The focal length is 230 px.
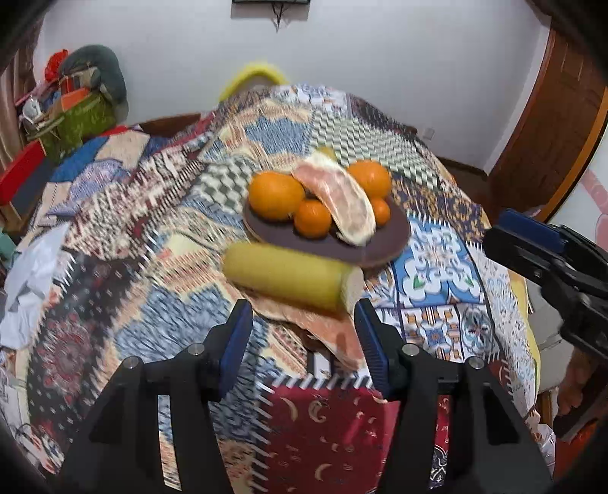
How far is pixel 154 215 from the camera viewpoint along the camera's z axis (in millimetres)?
225

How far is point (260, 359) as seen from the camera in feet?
0.53

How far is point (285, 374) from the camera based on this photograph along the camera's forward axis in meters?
0.15

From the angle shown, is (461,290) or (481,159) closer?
(461,290)

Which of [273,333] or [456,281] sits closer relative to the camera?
[273,333]

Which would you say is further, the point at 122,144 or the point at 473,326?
the point at 122,144

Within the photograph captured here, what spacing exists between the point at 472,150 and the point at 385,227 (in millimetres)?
2092

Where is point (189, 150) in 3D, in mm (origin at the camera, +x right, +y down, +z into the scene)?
(-178, -147, 310)

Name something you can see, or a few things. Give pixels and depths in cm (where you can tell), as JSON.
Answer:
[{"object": "patchwork cloth", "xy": [125, 236], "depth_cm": 20.5}, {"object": "dark round plate", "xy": [391, 239], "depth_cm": 24.1}, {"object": "peeled pink pomelo wedge", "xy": [341, 203], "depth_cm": 23.6}, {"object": "wooden door", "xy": [550, 125]}]

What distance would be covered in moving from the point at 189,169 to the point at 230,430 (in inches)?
12.14

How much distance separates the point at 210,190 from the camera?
0.25 meters

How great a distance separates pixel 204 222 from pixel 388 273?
19.5cm

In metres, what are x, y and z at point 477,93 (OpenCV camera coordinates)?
(1.299, -1.139, 1.106)

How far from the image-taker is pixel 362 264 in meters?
0.20

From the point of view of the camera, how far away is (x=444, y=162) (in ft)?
5.47

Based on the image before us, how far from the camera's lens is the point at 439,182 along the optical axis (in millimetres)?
399

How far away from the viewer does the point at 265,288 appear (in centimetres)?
17.2

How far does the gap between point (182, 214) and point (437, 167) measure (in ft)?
1.84
